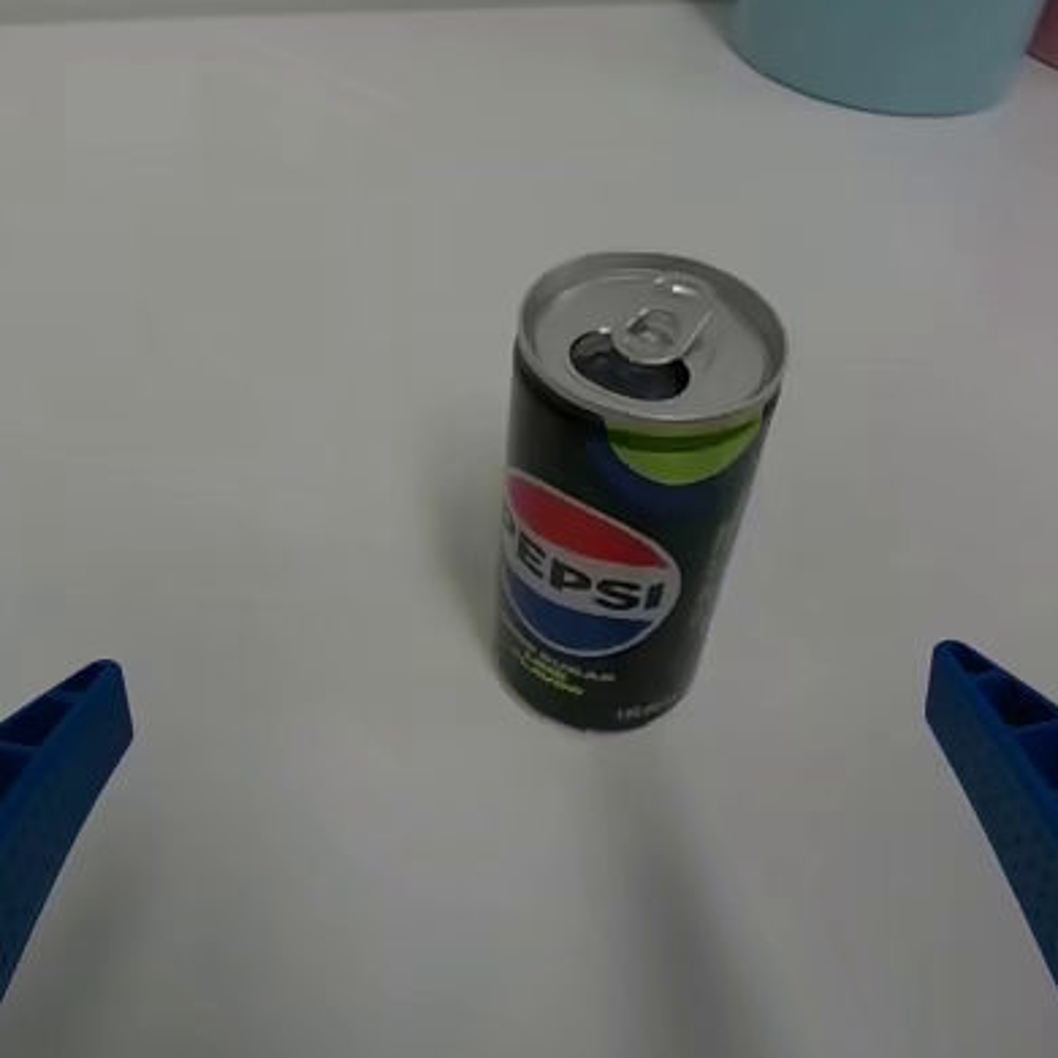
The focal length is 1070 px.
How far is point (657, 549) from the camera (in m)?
0.208
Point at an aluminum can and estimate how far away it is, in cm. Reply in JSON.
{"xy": [633, 500], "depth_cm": 19.9}
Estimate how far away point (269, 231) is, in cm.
40.0
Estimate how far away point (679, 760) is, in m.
0.244
